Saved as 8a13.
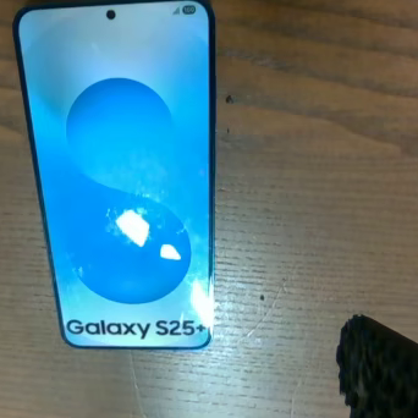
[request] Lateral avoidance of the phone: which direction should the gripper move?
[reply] right
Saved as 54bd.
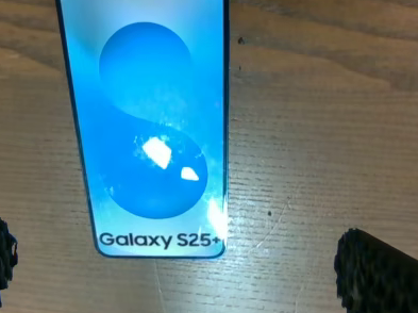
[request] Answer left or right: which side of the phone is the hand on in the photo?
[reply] right
